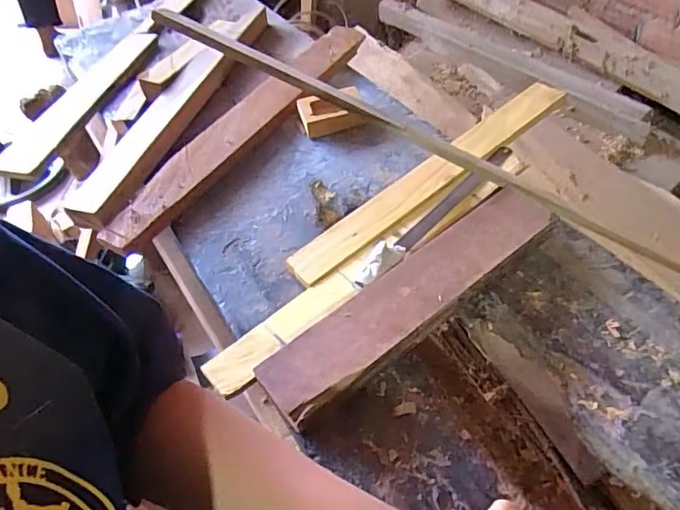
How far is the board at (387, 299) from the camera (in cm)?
53.0
